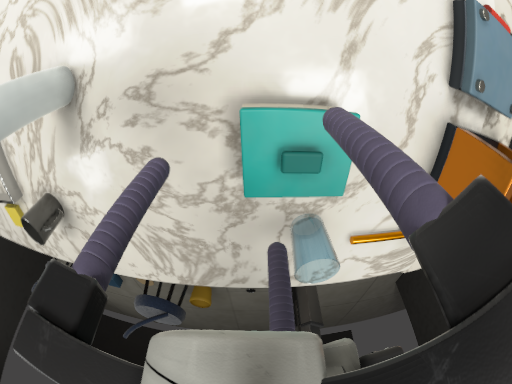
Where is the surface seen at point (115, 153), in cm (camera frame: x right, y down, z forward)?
(-22.7, -6.2, 27.6)

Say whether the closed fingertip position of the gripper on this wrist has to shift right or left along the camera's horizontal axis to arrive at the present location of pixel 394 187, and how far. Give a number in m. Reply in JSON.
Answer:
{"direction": "right", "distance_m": 0.038}

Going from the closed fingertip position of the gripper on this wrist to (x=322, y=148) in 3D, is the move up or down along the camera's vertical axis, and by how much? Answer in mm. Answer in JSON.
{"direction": "up", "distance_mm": 42}

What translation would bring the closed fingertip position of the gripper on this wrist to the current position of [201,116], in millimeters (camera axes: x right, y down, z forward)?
(-71, -92, 109)

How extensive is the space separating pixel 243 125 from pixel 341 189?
144 millimetres

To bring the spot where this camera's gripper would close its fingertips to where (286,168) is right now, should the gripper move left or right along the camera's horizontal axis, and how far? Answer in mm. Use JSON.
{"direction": "right", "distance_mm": 32}

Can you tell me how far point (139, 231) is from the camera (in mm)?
378

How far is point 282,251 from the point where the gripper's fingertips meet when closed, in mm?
62

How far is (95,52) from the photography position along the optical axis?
0.591 feet

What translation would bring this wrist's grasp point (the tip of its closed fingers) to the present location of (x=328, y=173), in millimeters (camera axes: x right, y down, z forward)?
(86, -16, 93)

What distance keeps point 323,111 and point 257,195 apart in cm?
12.5

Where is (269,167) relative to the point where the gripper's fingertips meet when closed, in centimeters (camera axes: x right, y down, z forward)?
(1.5, -2.1, 8.9)

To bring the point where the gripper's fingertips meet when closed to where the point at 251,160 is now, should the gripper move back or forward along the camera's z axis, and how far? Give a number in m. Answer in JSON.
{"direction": "forward", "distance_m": 0.084}

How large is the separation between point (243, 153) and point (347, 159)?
0.120 metres

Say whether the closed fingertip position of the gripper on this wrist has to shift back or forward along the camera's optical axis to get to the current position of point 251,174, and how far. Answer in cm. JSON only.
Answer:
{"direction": "forward", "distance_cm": 9.4}

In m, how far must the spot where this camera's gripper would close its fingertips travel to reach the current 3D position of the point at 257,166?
0.091

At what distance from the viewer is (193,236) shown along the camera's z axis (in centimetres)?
38.0

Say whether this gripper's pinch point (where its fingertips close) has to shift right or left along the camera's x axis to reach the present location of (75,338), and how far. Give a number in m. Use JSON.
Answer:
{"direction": "left", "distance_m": 0.052}

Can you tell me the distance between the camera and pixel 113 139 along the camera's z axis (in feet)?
0.858

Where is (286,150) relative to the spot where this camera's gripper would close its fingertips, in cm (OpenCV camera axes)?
(3.3, -3.9, 7.7)
